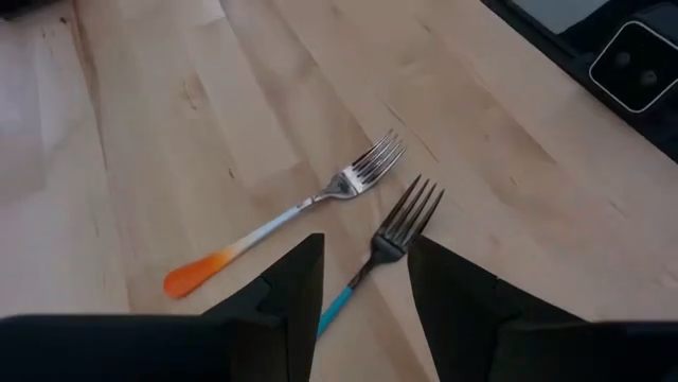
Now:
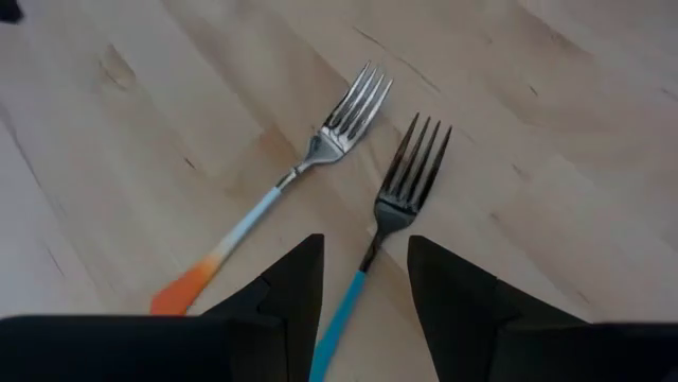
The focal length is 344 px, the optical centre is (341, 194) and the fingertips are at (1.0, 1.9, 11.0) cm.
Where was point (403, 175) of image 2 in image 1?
[400, 220]
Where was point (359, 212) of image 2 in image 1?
[358, 242]
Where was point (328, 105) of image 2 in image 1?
[353, 155]
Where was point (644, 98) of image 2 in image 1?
[596, 205]
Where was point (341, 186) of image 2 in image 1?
[348, 219]
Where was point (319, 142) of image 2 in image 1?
[339, 180]
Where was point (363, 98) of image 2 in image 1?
[381, 156]
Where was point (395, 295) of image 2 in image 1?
[371, 316]
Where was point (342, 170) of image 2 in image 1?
[352, 207]
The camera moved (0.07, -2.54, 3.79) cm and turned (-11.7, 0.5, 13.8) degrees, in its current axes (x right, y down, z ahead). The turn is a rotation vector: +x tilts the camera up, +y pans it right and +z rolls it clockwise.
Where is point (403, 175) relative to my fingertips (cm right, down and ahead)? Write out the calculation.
In image 1: (400, 220)
Lens distortion: small
Without the rotation = (400, 220) rotated by (11.7, -0.5, -13.8) degrees = (394, 135)
Shift in y = 135 - 175 = -40 px
Pixels from centre = 135 - 194 = -59 px
Depth = (focal length * move down - pixels from centre * move ahead) / shift = (344 * (-2.54) - (-59) * 3.79) / (-40) = (-873.76 - (-223.61)) / (-40) = -650.15 / (-40) = 16.3 cm
Right of the camera = (x - centre x) * depth / focal length = (403 - 341) * 16.3 / 344 = 2.9 cm
Down from the camera = (y - centre y) * depth / focal length = (175 - 194) * 16.3 / 344 = -0.9 cm
Offset = (right, down, depth) - fingertips = (2.9, -0.9, 16.3) - (1.0, 1.9, 11.0) = (1.9, -2.8, 5.3) cm
Would closing now pinch that exact spot? no
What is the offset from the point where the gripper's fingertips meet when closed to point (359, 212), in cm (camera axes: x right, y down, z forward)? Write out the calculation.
In image 1: (358, 242)
Lens distortion: small
Without the rotation = (358, 242) rotated by (11.7, -0.5, -13.8) degrees = (357, 167)
Shift in y = 167 - 212 = -45 px
Pixels from centre = 167 - 194 = -27 px
Depth = (focal length * move down - pixels from centre * move ahead) / shift = (344 * (-2.54) - (-27) * 3.79) / (-45) = (-873.76 - (-102.33)) / (-45) = -771.43 / (-45) = 17.1 cm
Right of the camera = (x - centre x) * depth / focal length = (359 - 341) * 17.1 / 344 = 0.9 cm
Down from the camera = (y - centre y) * depth / focal length = (212 - 194) * 17.1 / 344 = 0.9 cm
Offset = (right, down, depth) - fingertips = (0.9, 0.9, 17.1) - (1.0, 1.9, 11.0) = (-0.1, -1.0, 6.1) cm
Would closing now pinch that exact spot? no
